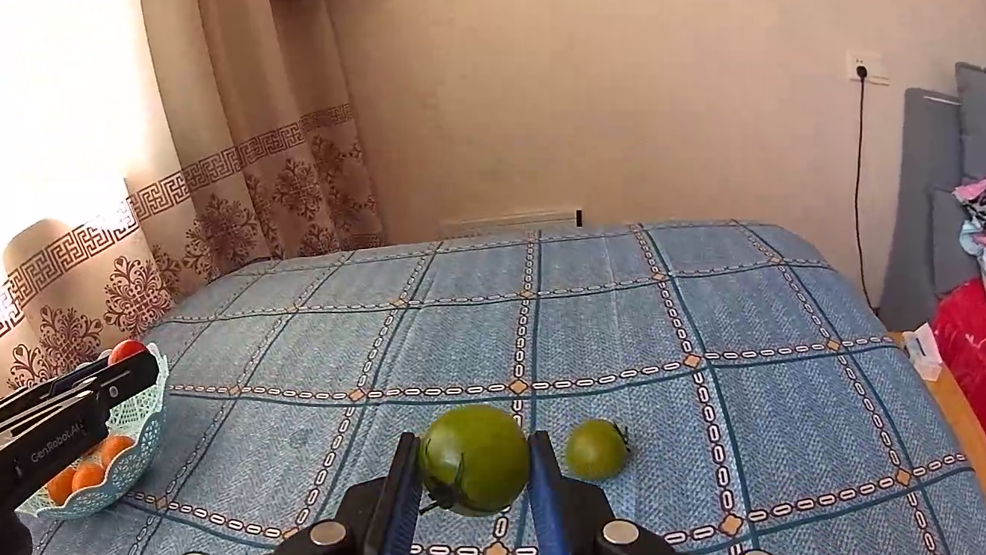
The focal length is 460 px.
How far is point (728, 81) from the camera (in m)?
0.967
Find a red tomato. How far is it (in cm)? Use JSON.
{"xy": [127, 345], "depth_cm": 19.8}
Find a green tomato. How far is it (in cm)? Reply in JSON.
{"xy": [472, 457], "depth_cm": 10.8}
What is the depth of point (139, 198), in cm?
56.3
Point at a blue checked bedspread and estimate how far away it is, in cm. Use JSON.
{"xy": [783, 430], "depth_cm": 23.6}
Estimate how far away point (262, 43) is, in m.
0.739
